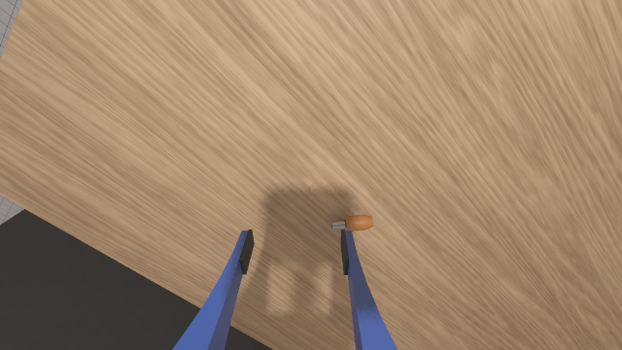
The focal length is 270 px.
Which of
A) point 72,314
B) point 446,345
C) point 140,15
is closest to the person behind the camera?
point 140,15

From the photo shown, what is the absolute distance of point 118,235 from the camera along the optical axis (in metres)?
0.281

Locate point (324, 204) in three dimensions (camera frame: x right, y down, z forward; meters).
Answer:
(0.012, 0.027, 0.247)

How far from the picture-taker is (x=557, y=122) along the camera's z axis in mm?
197

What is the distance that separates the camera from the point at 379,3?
16.6 cm

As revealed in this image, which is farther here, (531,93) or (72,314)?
(72,314)

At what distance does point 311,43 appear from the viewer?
17.9 centimetres

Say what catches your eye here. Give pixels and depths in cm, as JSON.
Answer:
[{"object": "plug", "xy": [354, 223], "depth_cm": 24.0}]

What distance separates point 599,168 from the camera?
21.5cm

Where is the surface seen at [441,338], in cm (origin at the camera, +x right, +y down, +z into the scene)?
(16.7, 21.0, 34.7)

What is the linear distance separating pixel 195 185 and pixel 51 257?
0.453 m

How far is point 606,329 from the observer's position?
319 mm

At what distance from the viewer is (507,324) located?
32.5 centimetres

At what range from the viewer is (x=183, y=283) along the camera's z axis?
0.316 m

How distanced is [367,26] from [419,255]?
0.215m

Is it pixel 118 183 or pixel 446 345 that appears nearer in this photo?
pixel 118 183

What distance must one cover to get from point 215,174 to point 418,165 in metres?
0.172

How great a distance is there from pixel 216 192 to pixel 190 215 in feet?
0.133
